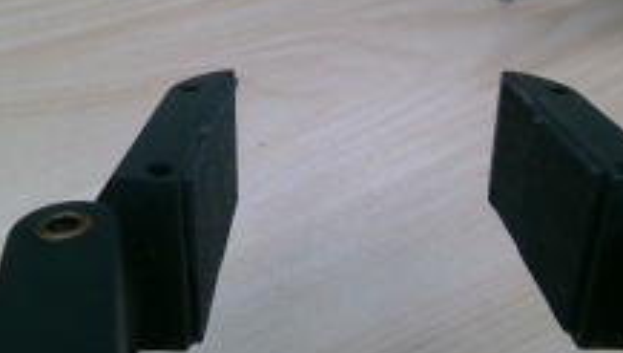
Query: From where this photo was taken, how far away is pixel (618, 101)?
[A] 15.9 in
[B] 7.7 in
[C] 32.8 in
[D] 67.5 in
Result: [B]
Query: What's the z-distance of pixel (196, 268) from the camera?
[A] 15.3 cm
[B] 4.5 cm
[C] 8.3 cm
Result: [C]
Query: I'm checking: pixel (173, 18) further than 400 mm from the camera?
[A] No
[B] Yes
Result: [A]
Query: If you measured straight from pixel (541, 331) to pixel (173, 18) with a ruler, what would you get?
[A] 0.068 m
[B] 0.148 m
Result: [B]
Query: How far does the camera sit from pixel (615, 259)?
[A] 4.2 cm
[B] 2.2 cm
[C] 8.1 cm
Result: [C]
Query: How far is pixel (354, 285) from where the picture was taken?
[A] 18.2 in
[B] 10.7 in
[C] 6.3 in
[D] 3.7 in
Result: [C]
